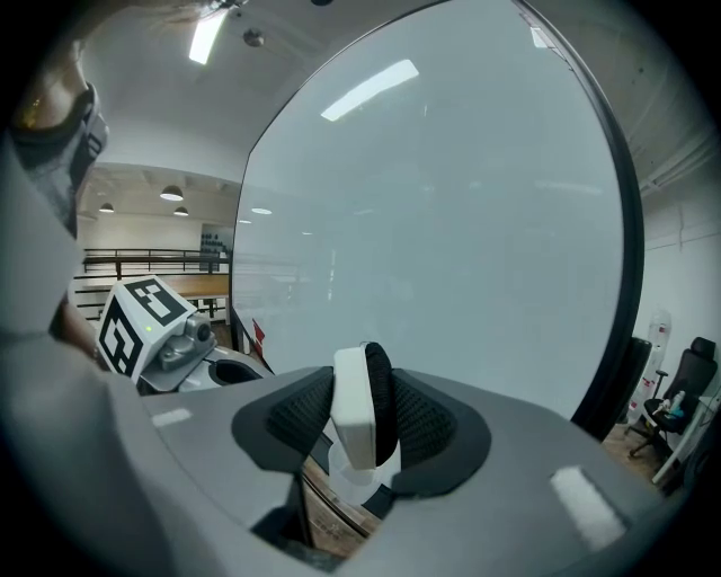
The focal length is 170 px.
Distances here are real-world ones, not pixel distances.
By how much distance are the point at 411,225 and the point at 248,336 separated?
0.674 meters

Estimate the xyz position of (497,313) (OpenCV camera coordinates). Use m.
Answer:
(0.102, 0.020, 0.107)

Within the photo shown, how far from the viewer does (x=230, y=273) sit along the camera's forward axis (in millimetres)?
737

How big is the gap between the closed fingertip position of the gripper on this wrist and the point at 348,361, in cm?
0.5

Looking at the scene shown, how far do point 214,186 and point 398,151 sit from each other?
561.3 centimetres

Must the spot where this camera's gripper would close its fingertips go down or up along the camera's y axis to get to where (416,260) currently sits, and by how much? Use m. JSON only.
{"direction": "up", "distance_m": 0.077}

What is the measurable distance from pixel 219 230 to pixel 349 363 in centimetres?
614.9

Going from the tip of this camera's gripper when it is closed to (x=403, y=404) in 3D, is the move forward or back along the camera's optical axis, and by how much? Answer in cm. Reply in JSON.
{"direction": "back", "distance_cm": 2.1}

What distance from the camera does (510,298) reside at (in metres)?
0.101

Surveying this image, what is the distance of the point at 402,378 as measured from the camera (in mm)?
93

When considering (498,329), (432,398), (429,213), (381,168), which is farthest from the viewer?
(381,168)

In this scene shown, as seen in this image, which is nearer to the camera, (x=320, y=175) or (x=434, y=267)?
(x=434, y=267)

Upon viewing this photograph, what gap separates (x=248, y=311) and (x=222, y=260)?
7.579 feet

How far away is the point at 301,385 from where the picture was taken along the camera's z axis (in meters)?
0.079

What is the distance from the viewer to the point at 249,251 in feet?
1.625

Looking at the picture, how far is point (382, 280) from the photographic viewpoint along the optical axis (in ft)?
0.579

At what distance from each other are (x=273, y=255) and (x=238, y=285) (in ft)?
1.342

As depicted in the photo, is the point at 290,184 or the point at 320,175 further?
the point at 290,184

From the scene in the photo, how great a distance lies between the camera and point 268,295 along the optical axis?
1.277 feet

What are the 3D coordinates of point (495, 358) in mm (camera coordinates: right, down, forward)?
(104, 56, 107)

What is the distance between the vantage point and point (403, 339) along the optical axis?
0.531 ft

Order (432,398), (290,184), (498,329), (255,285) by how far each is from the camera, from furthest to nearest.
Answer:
1. (255,285)
2. (290,184)
3. (498,329)
4. (432,398)

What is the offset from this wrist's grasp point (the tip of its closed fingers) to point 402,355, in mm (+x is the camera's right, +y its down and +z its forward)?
(48, 16, 56)

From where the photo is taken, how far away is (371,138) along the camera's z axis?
0.173 m

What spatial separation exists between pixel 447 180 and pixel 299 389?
18.6cm

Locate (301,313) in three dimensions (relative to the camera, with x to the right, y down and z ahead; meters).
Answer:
(-0.106, 0.047, 0.287)

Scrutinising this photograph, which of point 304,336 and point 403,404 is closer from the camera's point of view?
point 403,404
